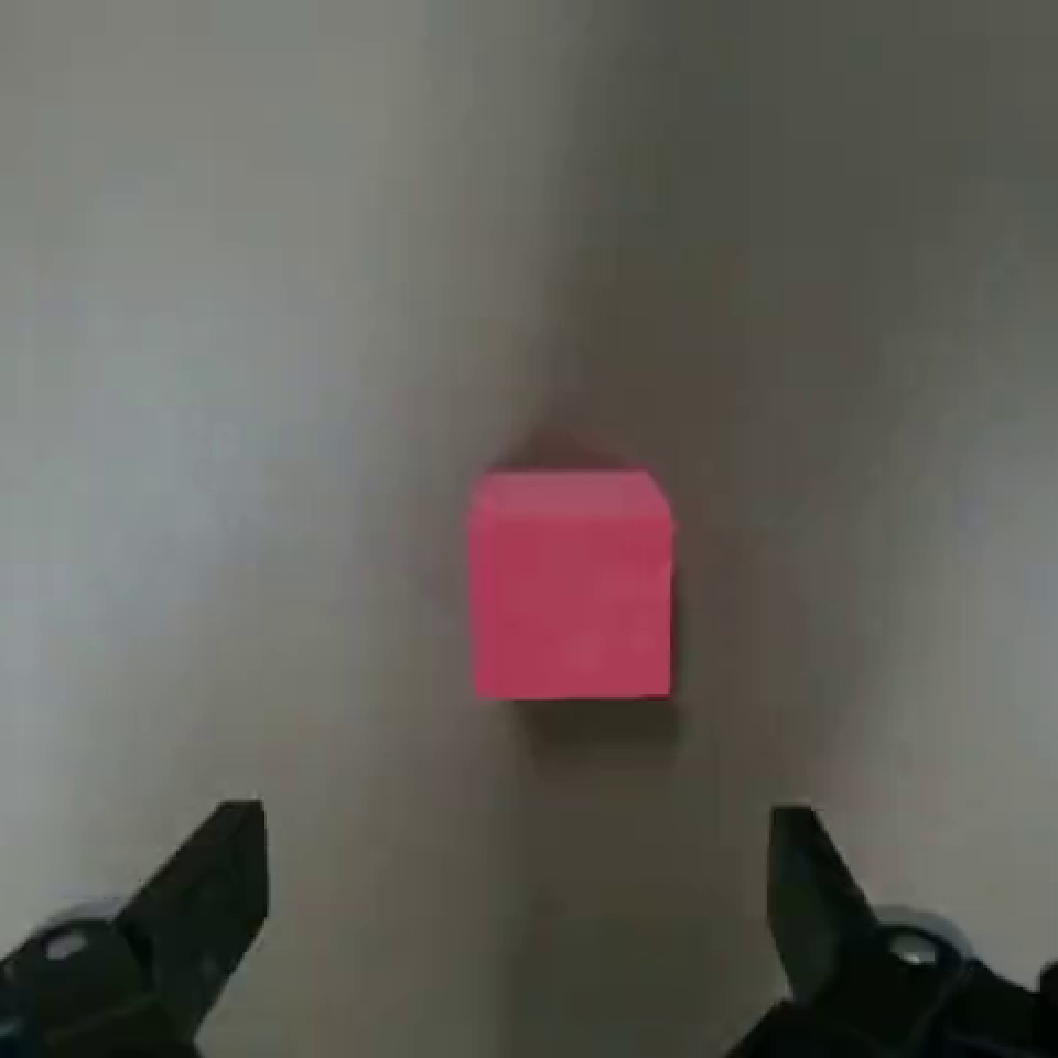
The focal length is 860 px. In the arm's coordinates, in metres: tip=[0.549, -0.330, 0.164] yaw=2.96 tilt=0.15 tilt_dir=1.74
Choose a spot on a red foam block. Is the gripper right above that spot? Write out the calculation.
Red foam block: pixel (569, 585)
Going straight down, the gripper lands at: (528, 622)
Error right in the picture: about 0.012 m
Error up in the picture: about 0.010 m
Picture right, in the arm's axes = (cos(yaw), sin(yaw)) = (cos(2.96), sin(2.96)) = (-0.984, 0.181)
Picture up, in the arm's axes = (-sin(yaw), cos(yaw)) = (-0.181, -0.984)
Move = error right * picture right + error up * picture up = 0.012 * (-0.984, 0.181) + 0.010 * (-0.181, -0.984) = (-0.014, -0.008) m
New position = tip + move = (0.549, -0.330) + (-0.014, -0.008) = (0.535, -0.338) m
Distance to move = sqrt((-0.014)^2 + (-0.008)^2) = 0.016 m
Lined up (within 0.02 m)? 0.016 < 0.02, so yes
